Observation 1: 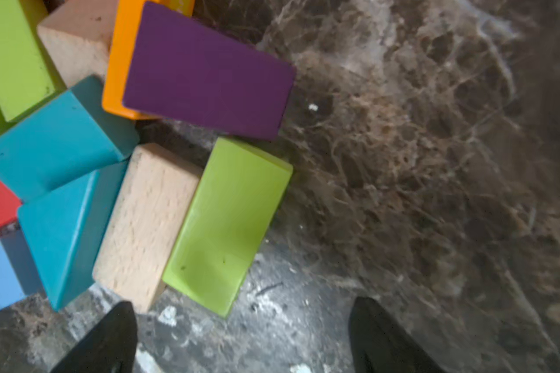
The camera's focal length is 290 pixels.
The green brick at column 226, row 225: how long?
2.4in
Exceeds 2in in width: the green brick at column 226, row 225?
no
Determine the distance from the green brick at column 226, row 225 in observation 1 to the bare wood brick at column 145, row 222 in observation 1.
1.4in
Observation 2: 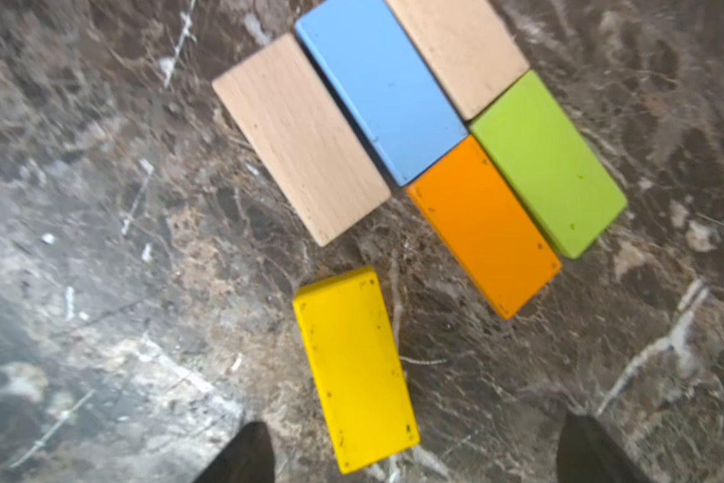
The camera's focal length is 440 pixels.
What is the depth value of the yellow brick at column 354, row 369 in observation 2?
5.9in
